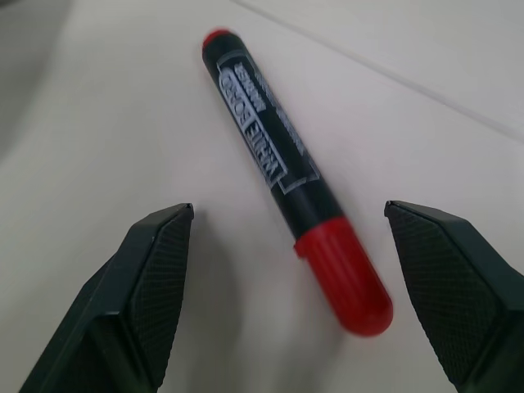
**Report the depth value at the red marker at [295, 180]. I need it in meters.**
0.110 m

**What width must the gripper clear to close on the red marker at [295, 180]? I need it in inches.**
0.7 in

